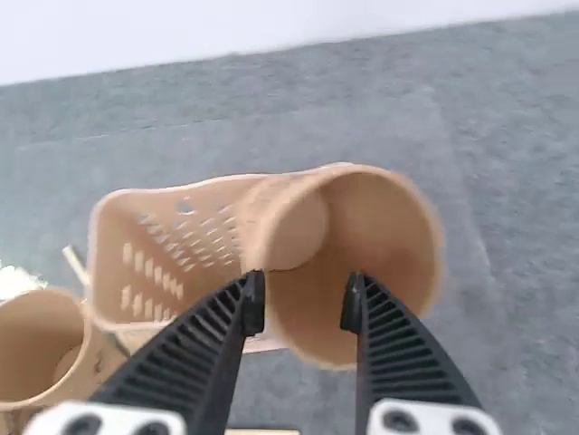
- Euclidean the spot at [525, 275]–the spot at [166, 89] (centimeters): 42.2
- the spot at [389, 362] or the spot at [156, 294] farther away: spot at [156, 294]
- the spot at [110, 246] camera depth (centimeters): 22.7
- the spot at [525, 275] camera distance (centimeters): 35.7
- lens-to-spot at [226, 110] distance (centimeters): 45.8
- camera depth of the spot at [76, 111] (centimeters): 47.1
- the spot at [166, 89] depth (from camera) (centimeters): 47.8
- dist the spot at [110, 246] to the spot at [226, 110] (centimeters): 27.0
